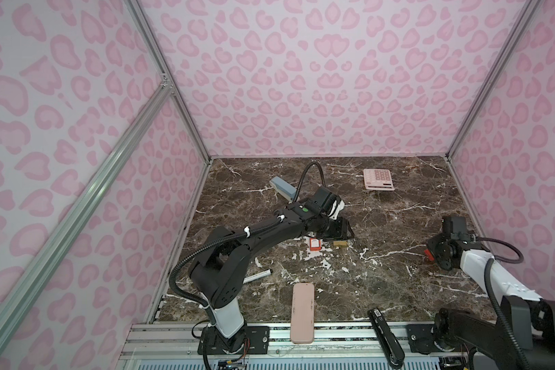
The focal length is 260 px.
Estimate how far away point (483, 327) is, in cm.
52.6
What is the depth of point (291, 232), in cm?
60.5
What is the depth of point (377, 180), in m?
1.109
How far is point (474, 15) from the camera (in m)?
0.818
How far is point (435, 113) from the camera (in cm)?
109.7
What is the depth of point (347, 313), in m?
0.797
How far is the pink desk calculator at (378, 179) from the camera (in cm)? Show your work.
Edge pixels: (364, 178), (393, 180)
Actual span ~ 12.6 cm
Apparent span = sqrt((393 - 364)**2 + (180 - 178)**2) = 29 px
Distance from the camera = focal length * actual span / apparent span = 260 * 12.6 / 29 = 113.0 cm
